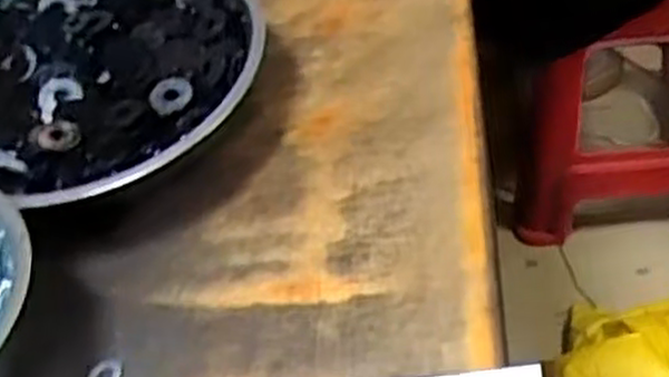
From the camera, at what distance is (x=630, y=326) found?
108.6 cm

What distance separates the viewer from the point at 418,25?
27.19 inches

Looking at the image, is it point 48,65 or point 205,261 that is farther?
point 48,65

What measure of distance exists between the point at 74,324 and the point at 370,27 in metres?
0.322

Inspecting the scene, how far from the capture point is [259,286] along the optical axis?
553 millimetres

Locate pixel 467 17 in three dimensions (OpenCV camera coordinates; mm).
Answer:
(111, -143, 673)

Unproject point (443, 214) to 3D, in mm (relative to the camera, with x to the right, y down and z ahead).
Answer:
(73, 18, 550)

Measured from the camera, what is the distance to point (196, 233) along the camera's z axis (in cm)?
59.0

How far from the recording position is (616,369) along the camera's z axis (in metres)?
0.963

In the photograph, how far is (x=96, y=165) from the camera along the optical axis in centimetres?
61.6

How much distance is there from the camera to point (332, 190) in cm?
59.0

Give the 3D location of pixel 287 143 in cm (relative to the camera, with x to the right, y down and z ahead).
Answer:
(-3.3, -3.4, 62.7)

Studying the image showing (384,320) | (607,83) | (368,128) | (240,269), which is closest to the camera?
(384,320)

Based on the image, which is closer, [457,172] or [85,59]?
[457,172]

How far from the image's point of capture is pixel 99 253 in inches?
23.83

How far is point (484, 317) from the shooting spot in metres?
0.495

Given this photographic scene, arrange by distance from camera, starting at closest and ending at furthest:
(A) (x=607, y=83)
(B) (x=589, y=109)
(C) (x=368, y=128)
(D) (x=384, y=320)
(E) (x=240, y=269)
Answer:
(D) (x=384, y=320)
(E) (x=240, y=269)
(C) (x=368, y=128)
(A) (x=607, y=83)
(B) (x=589, y=109)

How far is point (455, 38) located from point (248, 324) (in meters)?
0.283

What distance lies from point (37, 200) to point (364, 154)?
21.2 cm

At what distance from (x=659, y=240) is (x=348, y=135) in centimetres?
90.5

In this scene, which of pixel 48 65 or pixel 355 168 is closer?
pixel 355 168

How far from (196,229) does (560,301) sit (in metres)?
0.840

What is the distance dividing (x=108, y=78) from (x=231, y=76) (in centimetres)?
9.2
